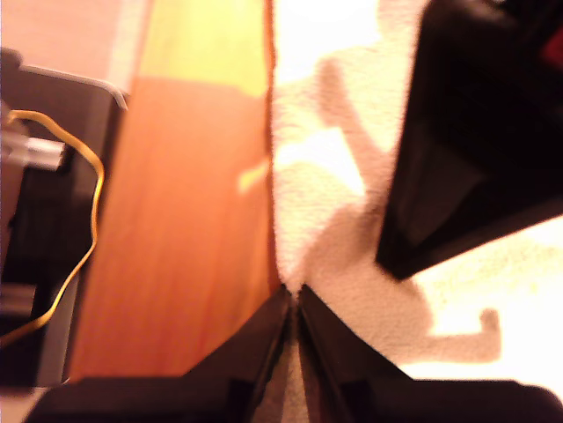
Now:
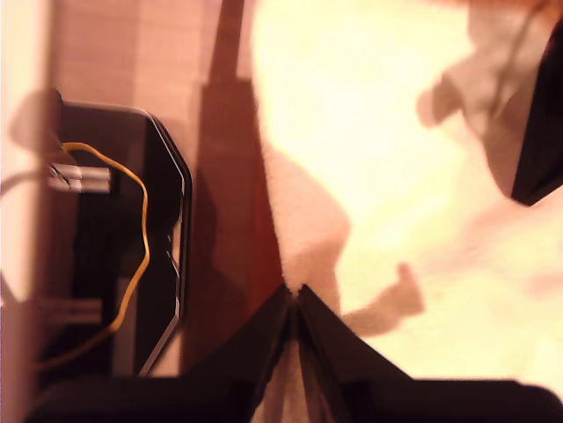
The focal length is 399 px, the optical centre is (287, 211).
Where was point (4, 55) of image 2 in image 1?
out of view
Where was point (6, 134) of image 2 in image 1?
out of view
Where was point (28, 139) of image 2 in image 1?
out of view
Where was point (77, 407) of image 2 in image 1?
on the gripper
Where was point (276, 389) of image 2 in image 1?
on the gripper
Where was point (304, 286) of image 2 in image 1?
on the gripper
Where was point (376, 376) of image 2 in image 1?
on the gripper
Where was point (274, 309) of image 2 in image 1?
on the gripper
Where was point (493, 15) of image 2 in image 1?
out of view
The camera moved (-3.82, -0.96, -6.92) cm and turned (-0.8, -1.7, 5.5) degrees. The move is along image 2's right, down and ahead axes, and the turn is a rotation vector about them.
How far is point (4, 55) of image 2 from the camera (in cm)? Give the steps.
Same point in image 1: out of view, so can't triangulate
Estimated depth ≈ 17.1 cm
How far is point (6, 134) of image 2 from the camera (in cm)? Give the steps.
Same point in image 1: out of view, so can't triangulate
Estimated depth ≈ 17.0 cm
